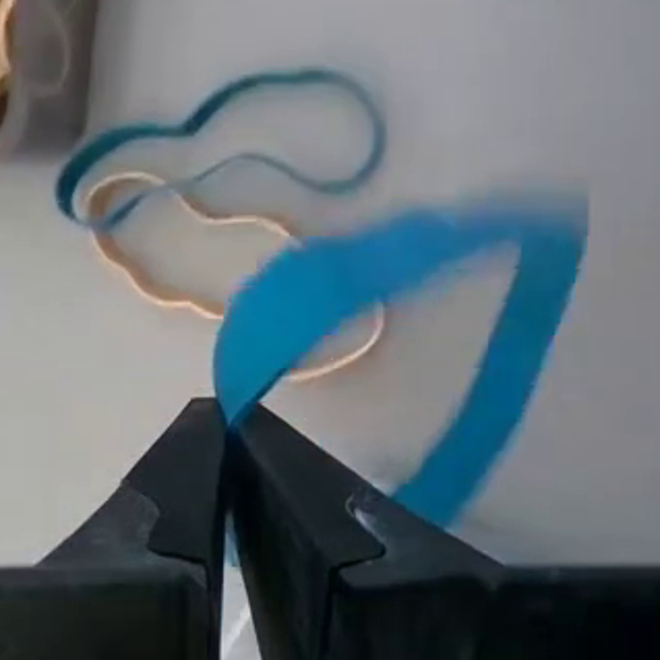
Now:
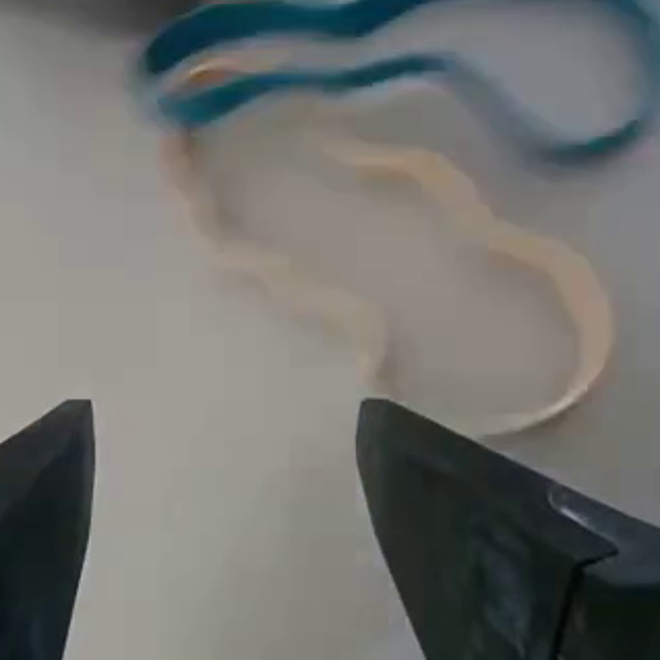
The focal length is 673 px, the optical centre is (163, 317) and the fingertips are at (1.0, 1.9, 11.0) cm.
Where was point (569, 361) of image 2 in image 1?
[360, 323]
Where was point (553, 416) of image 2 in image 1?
[357, 358]
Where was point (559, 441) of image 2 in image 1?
[364, 372]
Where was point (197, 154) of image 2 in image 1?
[115, 244]
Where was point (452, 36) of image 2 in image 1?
[247, 130]
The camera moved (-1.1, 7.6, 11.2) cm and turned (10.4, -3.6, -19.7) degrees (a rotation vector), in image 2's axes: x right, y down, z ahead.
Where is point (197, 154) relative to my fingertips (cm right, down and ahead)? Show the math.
Same point in image 1: (115, 244)
Lens distortion: small
Without the rotation = (115, 244) rotated by (-10.4, 3.6, 19.7) degrees = (163, 360)
Parallax in y = 360 − 154 = 206 px
Pixels from centre = 360 − 317 = 43 px
Depth = (focal length × move down − pixels from centre × move ahead) / parallax = (673 × 7.6 − 43 × 11.2) / 206 = (5114.8 − 481.6) / 206 = 4633.2 / 206 = 22.5 cm
Right of the camera = (x − centre x) × depth / focal length = (197 − 163) × 22.5 / 673 = 1.1 cm
Down from the camera = (y − centre y) × depth / focal length = (154 − 317) × 22.5 / 673 = -5.4 cm
Offset = (right, down, depth) − fingertips = (1.1, -5.4, 22.5) − (1.0, 1.9, 11.0) = (0.1, -7.3, 11.5) cm
Between the fingers? no
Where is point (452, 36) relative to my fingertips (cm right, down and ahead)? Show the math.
Same point in image 1: (247, 130)
Lens distortion: small
Without the rotation = (247, 130) rotated by (-10.4, 3.6, 19.7) degrees = (323, 298)
Parallax in y = 298 − 36 = 262 px
Pixels from centre = 298 − 317 = -19 px
Depth = (focal length × move down − pixels from centre × move ahead) / parallax = (673 × 7.6 − (-19) × 11.2) / 262 = (5114.8 − (-212.8)) / 262 = 5327.6 / 262 = 20.3 cm
Right of the camera = (x − centre x) × depth / focal length = (452 − 163) × 20.3 / 673 = 8.7 cm
Down from the camera = (y − centre y) × depth / focal length = (36 − 317) × 20.3 / 673 = -8.5 cm
Offset = (right, down, depth) − fingertips = (8.7, -8.5, 20.3) − (1.0, 1.9, 11.0) = (7.7, -10.4, 9.3) cm
Between the fingers? no
